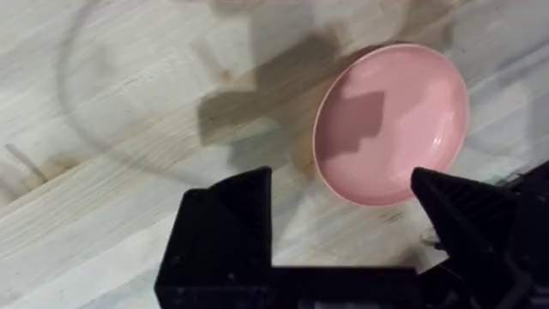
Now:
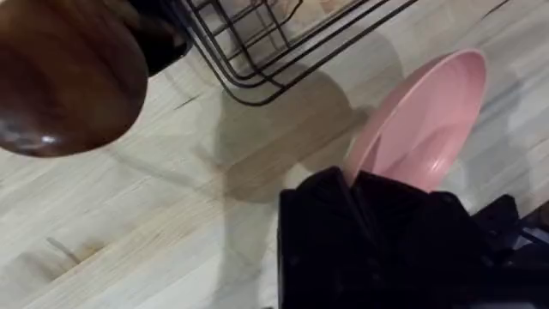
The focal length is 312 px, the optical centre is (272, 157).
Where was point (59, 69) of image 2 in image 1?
moved
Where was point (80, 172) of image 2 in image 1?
[47, 59]
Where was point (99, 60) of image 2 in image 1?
moved
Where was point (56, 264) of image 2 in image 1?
[17, 180]
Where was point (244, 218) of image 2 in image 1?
[251, 147]
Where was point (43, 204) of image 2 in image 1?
[0, 98]
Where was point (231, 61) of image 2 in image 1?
out of view
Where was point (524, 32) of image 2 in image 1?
out of view
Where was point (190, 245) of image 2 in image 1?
[184, 175]
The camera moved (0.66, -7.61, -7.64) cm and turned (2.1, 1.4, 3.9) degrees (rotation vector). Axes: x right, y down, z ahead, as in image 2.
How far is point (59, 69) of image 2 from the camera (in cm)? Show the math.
In image 1: it moved, so can't triangulate
Depth by eye ≈ 11.7 cm
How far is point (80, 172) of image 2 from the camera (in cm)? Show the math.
In image 1: (47, 59)
Lens distortion: small
Without the rotation = (47, 59) rotated by (-2.1, -1.4, -3.9) degrees = (32, 86)
Parallax in y = 86 − 172 = -86 px
Pixels from centre = 86 − 157 = -71 px
Depth = (focal length × move down − pixels from centre × move ahead) / parallax = (312 × (-7.61) − (-71) × (-7.64)) / (-86) = (-2374.32 − 542.44) / (-86) = -2916.76 / (-86) = 33.9 cm
